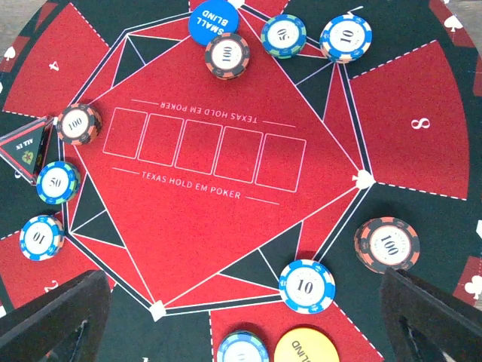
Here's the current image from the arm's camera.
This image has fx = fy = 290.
How far laterally do the gripper fingers have to travel to be aligned with the blue disc seen at 215,18?

Left 0.028 meters

From fingertips to the blue-and-white chip seen at 306,283, what's the distance?

0.144 meters

Estimate how much forward motion is left before the fingertips draw even with the blue disc seen at 215,18.

0.244 meters

